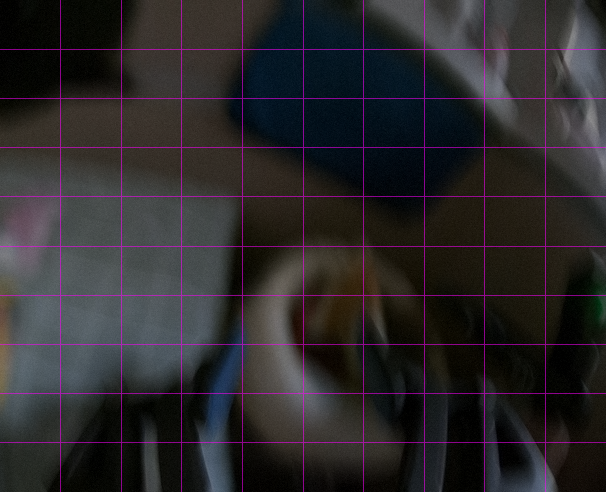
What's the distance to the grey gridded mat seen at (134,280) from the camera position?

approximately 7.2 inches

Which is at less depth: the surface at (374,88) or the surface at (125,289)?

the surface at (125,289)

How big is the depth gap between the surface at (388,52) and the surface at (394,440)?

approximately 3.7 inches

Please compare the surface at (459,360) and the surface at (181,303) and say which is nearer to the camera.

the surface at (181,303)

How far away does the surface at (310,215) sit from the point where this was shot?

approximately 15.5 inches

